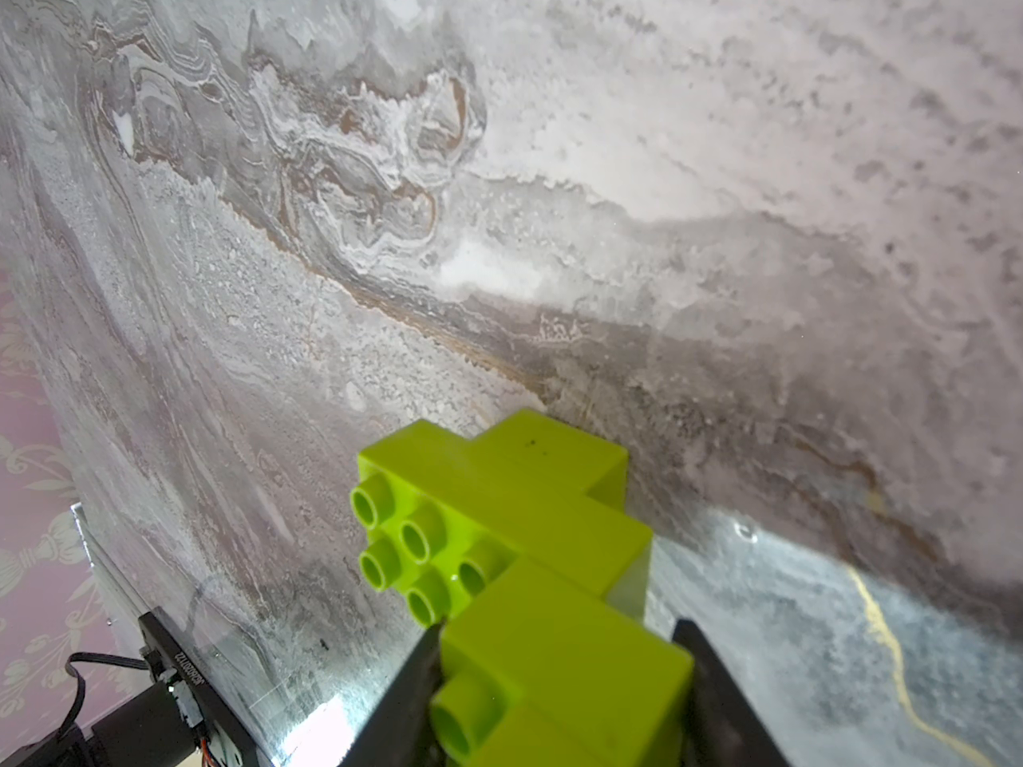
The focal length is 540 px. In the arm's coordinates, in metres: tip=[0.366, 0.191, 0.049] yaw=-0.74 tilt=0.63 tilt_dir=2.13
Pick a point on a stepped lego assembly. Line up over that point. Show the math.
Stepped lego assembly: at (516, 509)
Going straight down, the gripper lands at: (654, 537)
Offset right in the image: about -0.014 m
Offset up in the image: about 0.018 m
Image right, in the arm's axes = (cos(yaw), sin(yaw)) = (cos(-0.74), sin(-0.74)) = (0.738, -0.674)
Image up, in the arm's axes = (-sin(yaw), cos(yaw)) = (0.674, 0.738)
Move = offset right * image right + offset up * image up = -0.014 * (0.738, -0.674) + 0.018 * (0.674, 0.738) = (0.002, 0.023) m
Goal = tip + move = (0.366, 0.191) + (0.002, 0.023) = (0.368, 0.214) m
Distance to move = sqrt(0.002^2 + 0.023^2) = 0.023 m
Already lined up (within 0.02 m)? 0.023 >= 0.02, so no
